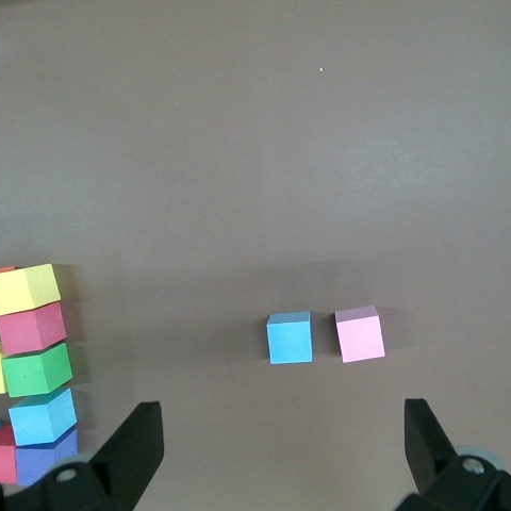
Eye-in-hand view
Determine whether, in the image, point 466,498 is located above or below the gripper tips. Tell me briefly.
In the image, point 466,498 is below the gripper tips.
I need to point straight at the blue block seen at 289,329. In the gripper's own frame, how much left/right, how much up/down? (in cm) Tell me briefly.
It's 1.7 cm left and 9.2 cm down.
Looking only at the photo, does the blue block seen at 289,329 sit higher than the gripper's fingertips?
Yes.
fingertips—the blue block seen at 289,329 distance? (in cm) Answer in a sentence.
Distance from the claw tips to the blue block seen at 289,329 is estimated at 42.7 cm.
